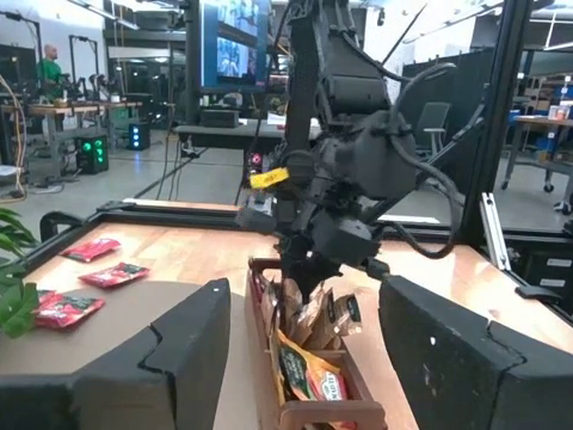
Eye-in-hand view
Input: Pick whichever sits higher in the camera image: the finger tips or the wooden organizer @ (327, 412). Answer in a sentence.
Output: The finger tips are higher in the camera image.
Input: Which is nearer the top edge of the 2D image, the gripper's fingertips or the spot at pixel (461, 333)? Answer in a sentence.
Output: The gripper's fingertips are nearer the top of the 2D image than the spot at pixel (461, 333).
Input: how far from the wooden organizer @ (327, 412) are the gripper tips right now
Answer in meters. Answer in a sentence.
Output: The gap between the jaw tips and the wooden organizer @ (327, 412) is about 0.171 m.
